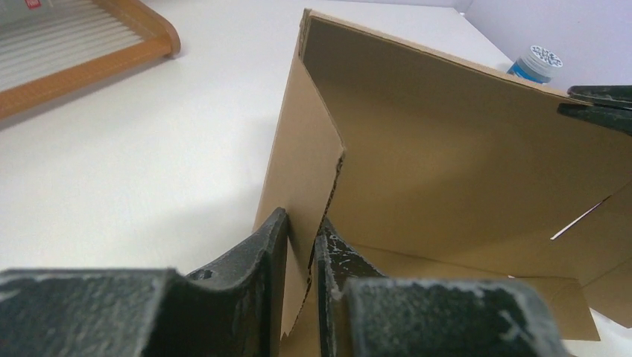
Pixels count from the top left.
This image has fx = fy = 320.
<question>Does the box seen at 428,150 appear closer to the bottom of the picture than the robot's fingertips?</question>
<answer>Nope.</answer>
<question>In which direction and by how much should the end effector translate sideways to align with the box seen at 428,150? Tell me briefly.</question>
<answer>I'd say 3.2 in to the right.</answer>
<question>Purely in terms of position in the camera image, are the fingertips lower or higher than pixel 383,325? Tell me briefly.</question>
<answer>The fingertips are higher in the camera image.</answer>
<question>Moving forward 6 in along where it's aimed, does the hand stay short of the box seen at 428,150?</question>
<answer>nope</answer>
